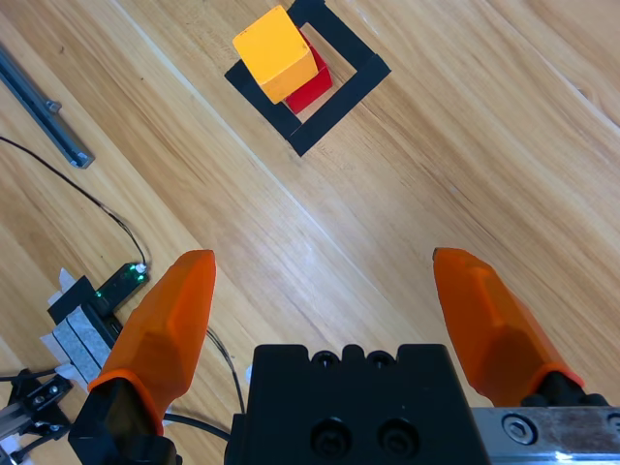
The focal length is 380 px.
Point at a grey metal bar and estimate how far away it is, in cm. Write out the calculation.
Position in the image: (42, 107)
Edge pixels: (31, 116), (50, 100)
Span in pixels = sqrt((50 - 31)**2 + (116 - 100)**2) = 25 px
Real span ~ 2.3 cm
Depth = focal length * real span / span in pixels = 380 * 2.3 / 25 = 35.0 cm
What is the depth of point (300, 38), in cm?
24.2
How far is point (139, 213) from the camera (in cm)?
35.2
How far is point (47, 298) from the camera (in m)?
0.371
